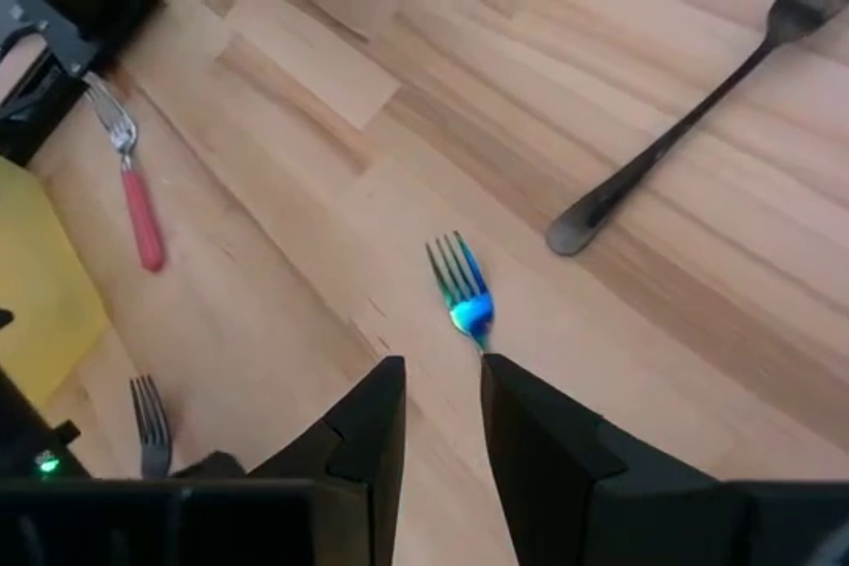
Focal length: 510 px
Compute the displacement from the fingertips to the dark grey fork at (150,415) in the end-effector frame.
=> You'd move 177 millimeters to the left, 143 millimeters down and 189 millimeters forward.
Does the end effector need a leftward or rightward shift to align with the blue iridescent fork at (455,266)?
=> Hmm, right.
From the wrist camera, does the dark slim utensil at (569,230) show up left or right of the gripper?
=> I'm going with right.
What advance is still needed to bring the fingertips level with the blue iridescent fork at (455,266)?
=> Approximately 171 millimeters.
I'd like the distance from the camera to the dark slim utensil at (569,230).
=> 261 millimeters, roughly.
